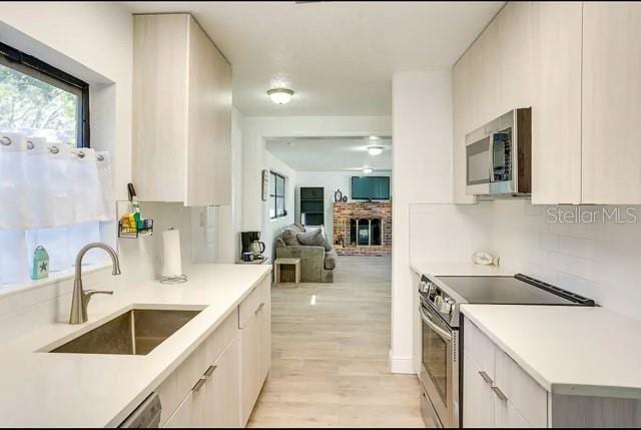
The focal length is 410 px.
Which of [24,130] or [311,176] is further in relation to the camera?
[311,176]

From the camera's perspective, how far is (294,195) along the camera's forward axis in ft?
35.8

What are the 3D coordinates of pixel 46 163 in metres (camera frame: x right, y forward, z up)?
(-0.97, 1.47, 0.18)

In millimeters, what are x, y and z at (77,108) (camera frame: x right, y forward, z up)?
(-1063, 1814, 465)

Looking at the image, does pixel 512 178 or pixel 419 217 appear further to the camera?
pixel 419 217

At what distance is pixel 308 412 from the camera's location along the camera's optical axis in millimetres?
576

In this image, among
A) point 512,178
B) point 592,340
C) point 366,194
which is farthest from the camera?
point 366,194

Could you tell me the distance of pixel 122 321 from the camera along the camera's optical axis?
1697 mm

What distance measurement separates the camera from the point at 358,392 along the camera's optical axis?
105 centimetres

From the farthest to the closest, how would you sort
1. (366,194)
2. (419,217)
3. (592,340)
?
(366,194) → (419,217) → (592,340)

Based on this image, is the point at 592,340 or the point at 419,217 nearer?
the point at 592,340

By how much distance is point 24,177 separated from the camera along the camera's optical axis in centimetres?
137

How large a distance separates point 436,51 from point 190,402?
2.15 meters

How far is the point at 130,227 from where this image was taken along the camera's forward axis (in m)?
1.92

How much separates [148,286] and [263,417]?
68.2 inches

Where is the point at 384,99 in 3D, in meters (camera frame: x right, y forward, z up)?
(0.56, 3.62, 1.01)

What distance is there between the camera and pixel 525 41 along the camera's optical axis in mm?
1421

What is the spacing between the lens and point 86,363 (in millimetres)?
1098

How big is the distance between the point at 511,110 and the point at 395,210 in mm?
1284

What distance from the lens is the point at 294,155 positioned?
7.53 m

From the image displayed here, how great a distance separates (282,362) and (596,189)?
253 centimetres

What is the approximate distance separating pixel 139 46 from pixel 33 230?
3.11 ft

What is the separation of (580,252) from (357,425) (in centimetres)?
173
